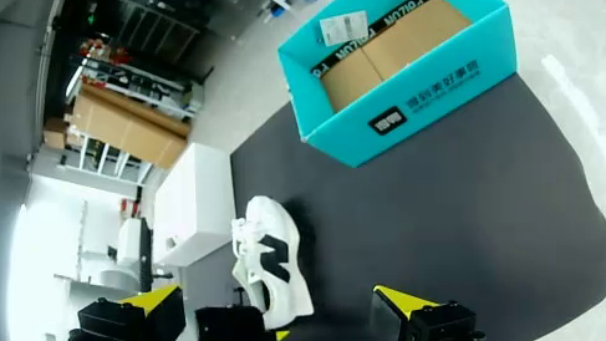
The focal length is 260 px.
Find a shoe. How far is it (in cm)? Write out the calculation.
Position in the image: (268, 274)
Edges: (233, 269), (297, 256)
Size in pixels = sqrt((297 - 233)^2 + (269 - 256)^2) = 65 px
Physical size: about 12.7 cm
Depth = focal length * physical size / size in pixels = 260 * 12.7 / 65 = 50.8 cm
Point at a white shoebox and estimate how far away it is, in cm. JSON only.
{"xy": [193, 208], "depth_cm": 70.8}
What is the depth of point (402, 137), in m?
0.434
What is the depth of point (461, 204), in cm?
34.7
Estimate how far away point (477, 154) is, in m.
0.336
